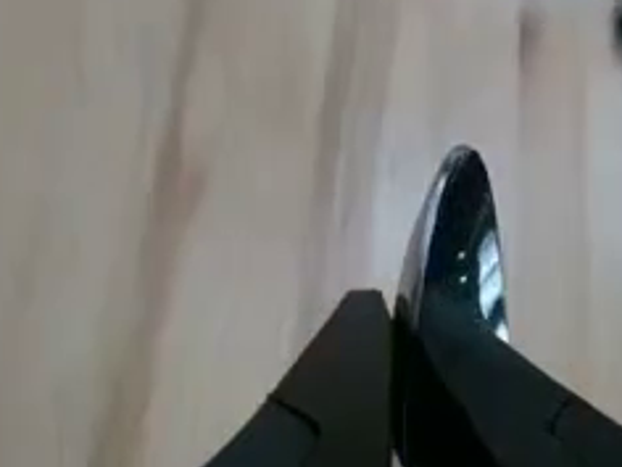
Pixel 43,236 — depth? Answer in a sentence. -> Measured from the camera, pixel 43,236 is 18.0cm away.
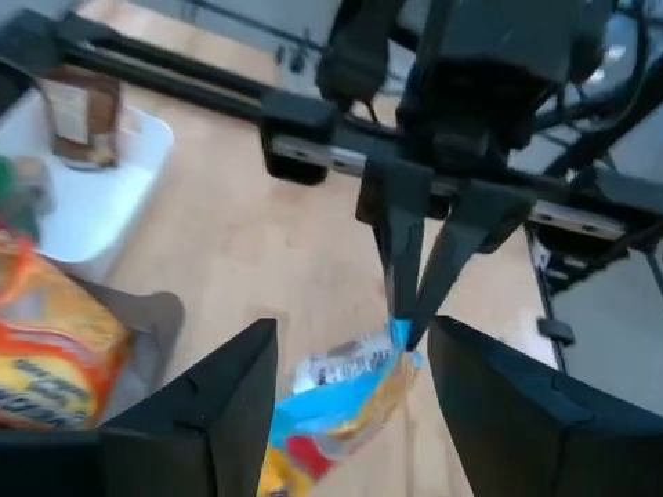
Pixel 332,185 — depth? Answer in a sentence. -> Measured from the camera, pixel 332,185 is 63.6cm away.
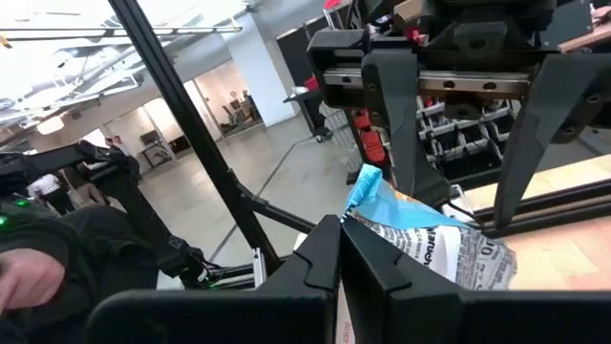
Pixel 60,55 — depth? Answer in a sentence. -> Measured from the camera, pixel 60,55 is 452.1cm away.
